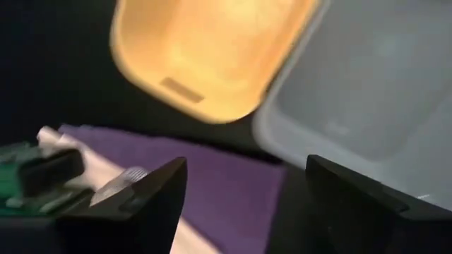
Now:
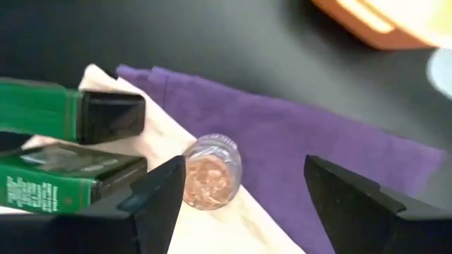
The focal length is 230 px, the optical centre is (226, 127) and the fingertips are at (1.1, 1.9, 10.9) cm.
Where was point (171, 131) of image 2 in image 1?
[106, 166]
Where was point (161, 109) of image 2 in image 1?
[95, 151]
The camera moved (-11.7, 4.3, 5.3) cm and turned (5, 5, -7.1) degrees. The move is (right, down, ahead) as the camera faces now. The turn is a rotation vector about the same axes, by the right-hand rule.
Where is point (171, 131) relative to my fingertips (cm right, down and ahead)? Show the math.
In image 1: (106, 166)
Lens distortion: small
With the camera's turn undone = (106, 166) rotated by (-5, -5, 7.1) degrees = (71, 172)
Parallax in x = 71 − 171 = -100 px
Pixels from centre = 71 − 226 = -155 px
Depth = (focal length × move right − pixels from centre × move ahead) ÷ parallax = (230 × (-11.7) − (-155) × 5.3) ÷ (-100) = (-2691 − (-821.5)) ÷ (-100) = -1869.5 ÷ (-100) = 18.7 cm
Right of the camera = (x − centre x) × depth ÷ focal length = (171 − 226) × 18.7 ÷ 230 = -4.5 cm
Down from the camera = (y − centre y) × depth ÷ focal length = (131 − 127) × 18.7 ÷ 230 = 0.3 cm
From the fingertips = (right, down, depth) − fingertips = (-4.5, 0.3, 18.7) − (1.1, 1.9, 10.9) = (-5.6, -1.6, 7.8) cm
If I closed now, would that point be between the fingertips? no
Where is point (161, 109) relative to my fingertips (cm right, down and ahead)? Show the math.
In image 1: (95, 151)
Lens distortion: small
With the camera's turn undone = (95, 151) rotated by (-5, -5, 7.1) degrees = (62, 155)
Parallax in x = 62 − 161 = -99 px
Pixels from centre = 62 − 226 = -164 px
Depth = (focal length × move right − pixels from centre × move ahead) ÷ parallax = (230 × (-11.7) − (-164) × 5.3) ÷ (-99) = (-2691 − (-869.2)) ÷ (-99) = -1821.8 ÷ (-99) = 18.4 cm
Right of the camera = (x − centre x) × depth ÷ focal length = (161 − 226) × 18.4 ÷ 230 = -5.2 cm
Down from the camera = (y − centre y) × depth ÷ focal length = (109 − 127) × 18.4 ÷ 230 = -1.4 cm
From the fingertips = (right, down, depth) − fingertips = (-5.2, -1.4, 18.4) − (1.1, 1.9, 10.9) = (-6.3, -3.3, 7.5) cm
If I closed now, would that point be between the fingertips? no
